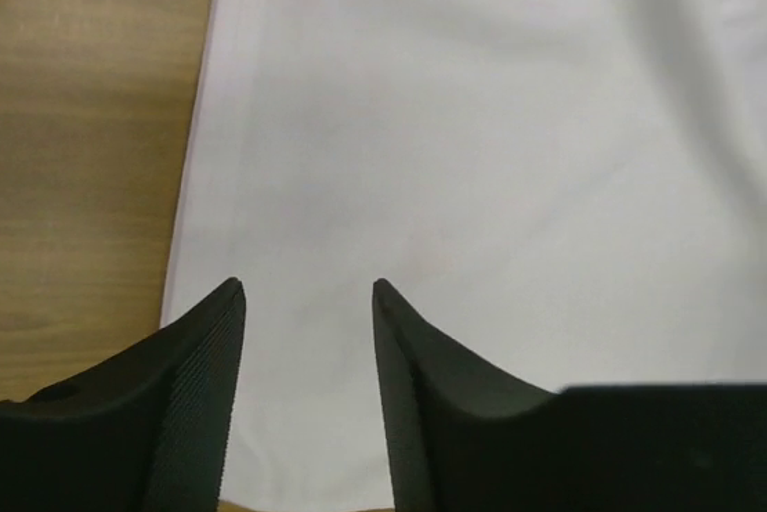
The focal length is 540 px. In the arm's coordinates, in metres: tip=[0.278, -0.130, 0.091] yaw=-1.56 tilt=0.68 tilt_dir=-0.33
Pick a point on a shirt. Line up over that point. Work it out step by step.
Shirt: pixel (463, 134)
Spot straight below the gripper: (264, 226)
Error right in the image ≈ 0.087 m
Error up in the image ≈ 0.035 m
Image right, in the arm's axes = (cos(yaw), sin(yaw)) = (cos(-1.56), sin(-1.56)) = (0.011, -1.000)
Image up, in the arm's axes = (-sin(yaw), cos(yaw)) = (1.000, 0.011)
Move = error right × image right + error up × image up = 0.087 × (0.011, -1.000) + 0.035 × (1.000, 0.011) = (0.036, -0.087) m
New position = tip + move = (0.278, -0.130) + (0.036, -0.087) = (0.314, -0.217) m
Distance to move = √(0.036² + (-0.087)²) = 0.094 m
Lined up before the move (within 0.02 m)? 0.094 ≥ 0.02, so no
